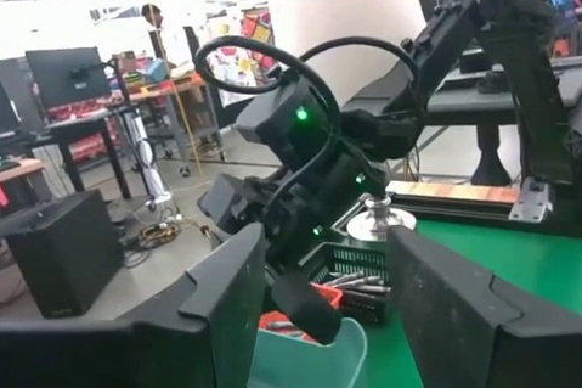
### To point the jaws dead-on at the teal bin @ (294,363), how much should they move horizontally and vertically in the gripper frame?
Left: 0.3 inches, down: 11.5 inches

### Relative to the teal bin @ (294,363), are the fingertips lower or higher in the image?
Higher

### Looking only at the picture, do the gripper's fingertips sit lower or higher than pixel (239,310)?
Higher

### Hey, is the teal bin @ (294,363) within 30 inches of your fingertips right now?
Yes

